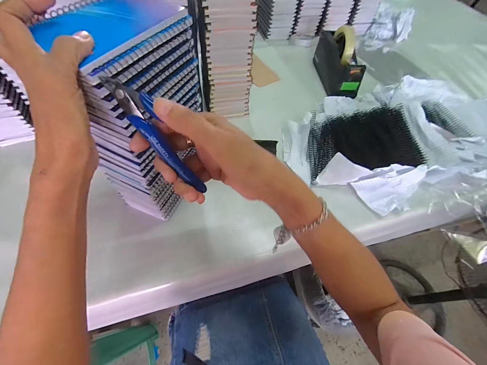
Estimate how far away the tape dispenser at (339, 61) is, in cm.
62.7
